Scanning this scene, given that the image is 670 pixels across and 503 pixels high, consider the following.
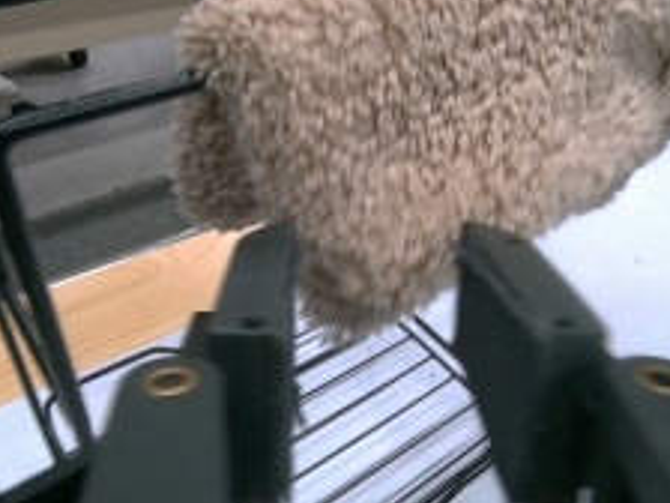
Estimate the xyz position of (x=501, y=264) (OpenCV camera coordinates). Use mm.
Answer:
(23, 2, 91)

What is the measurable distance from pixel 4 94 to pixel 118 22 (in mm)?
440

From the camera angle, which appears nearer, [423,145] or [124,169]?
[423,145]

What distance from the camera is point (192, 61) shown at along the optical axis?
12.4 centimetres

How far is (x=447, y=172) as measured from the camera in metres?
0.137

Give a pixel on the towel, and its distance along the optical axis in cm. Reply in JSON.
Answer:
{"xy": [441, 106], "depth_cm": 13.6}

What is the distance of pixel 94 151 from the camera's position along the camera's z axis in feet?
5.162

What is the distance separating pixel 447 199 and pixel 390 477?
24.8 cm

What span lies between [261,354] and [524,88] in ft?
0.311

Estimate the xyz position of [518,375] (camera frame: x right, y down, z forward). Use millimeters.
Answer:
(22, 15, 80)

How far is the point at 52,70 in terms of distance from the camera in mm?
1841

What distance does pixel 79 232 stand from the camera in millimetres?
1355

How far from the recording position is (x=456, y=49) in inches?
5.35

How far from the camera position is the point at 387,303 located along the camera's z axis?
0.137 meters

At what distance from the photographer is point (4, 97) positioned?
156.0cm

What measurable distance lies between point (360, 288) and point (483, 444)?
267 mm

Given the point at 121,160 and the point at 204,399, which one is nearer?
the point at 204,399

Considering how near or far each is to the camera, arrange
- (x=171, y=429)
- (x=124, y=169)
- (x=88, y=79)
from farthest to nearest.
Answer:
1. (x=88, y=79)
2. (x=124, y=169)
3. (x=171, y=429)
